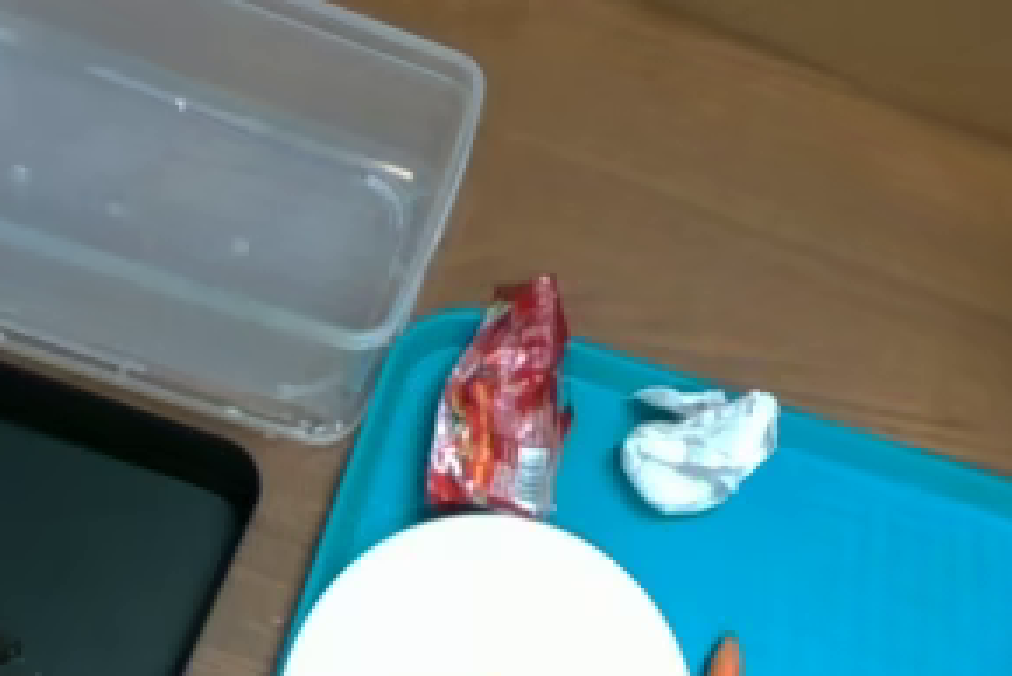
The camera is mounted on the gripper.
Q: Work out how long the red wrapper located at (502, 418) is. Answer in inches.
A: about 4 inches
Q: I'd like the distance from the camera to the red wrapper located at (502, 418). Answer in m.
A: about 0.57 metres
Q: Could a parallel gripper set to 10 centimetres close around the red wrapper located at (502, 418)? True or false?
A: true
